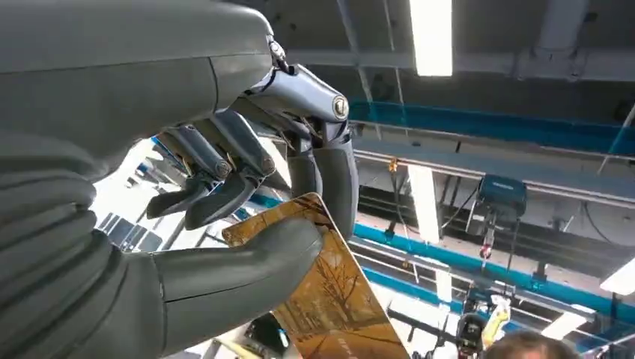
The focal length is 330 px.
Along the viewing direction, how far away is pixel (490, 285) in centimetres? Answer in JSON.
Answer: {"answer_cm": 315}
Can you tell how far pixel (484, 298) is from the camera in centimetres? Answer in JSON.
Answer: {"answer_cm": 315}
How far is pixel (484, 298) away from pixel (490, 285) in centimetres? Answer in JSON.
Answer: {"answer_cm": 14}
